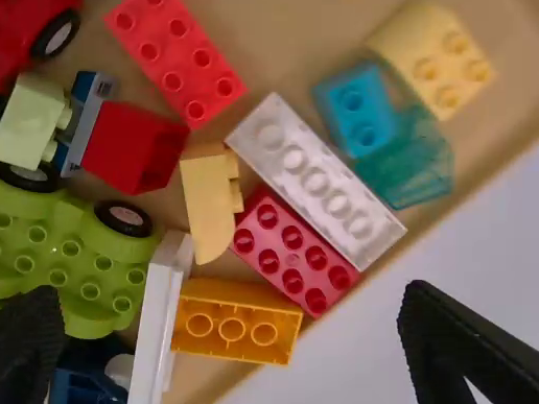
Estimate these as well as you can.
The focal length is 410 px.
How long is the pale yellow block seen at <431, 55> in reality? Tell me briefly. 52mm or so.
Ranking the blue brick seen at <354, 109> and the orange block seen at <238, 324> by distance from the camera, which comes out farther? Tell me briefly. The orange block, it's more distant.
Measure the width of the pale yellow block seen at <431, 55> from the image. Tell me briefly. About 36mm, judging by the image.
